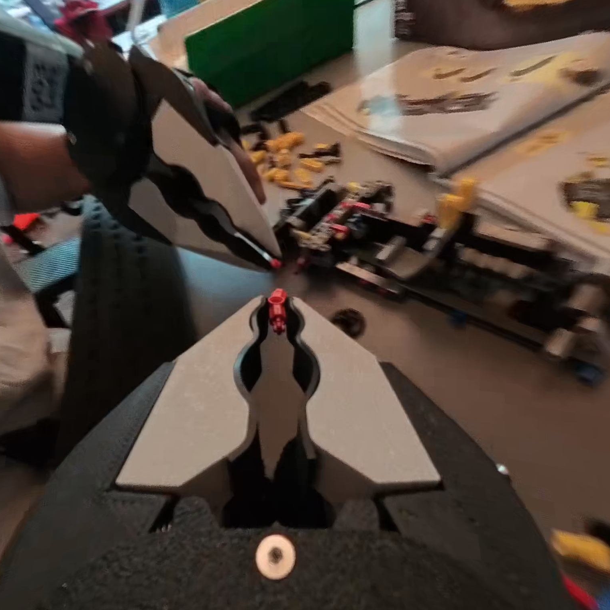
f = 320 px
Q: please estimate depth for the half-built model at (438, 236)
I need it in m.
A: 0.189 meters.
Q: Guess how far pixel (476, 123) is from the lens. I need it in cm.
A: Looks like 31.8 centimeters.
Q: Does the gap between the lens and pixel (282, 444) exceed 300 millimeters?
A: No
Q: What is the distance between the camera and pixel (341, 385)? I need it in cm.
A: It's 8.6 centimeters away.
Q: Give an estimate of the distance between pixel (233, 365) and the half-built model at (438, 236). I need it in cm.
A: ~14.5 centimeters
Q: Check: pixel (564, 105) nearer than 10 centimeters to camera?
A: No
